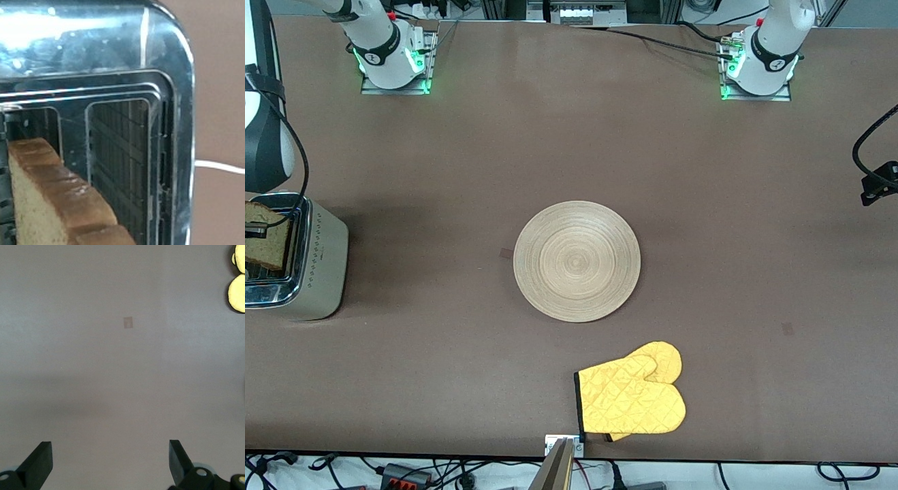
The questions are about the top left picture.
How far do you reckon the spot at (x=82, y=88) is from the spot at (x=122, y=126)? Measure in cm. approx 6.2 centimeters
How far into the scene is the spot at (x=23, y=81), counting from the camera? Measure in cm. Close to 23.1 centimeters.
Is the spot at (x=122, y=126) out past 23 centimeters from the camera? Yes
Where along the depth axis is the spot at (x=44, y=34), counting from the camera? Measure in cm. I'd estimate 23.0 centimeters.
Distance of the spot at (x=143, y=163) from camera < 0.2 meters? No
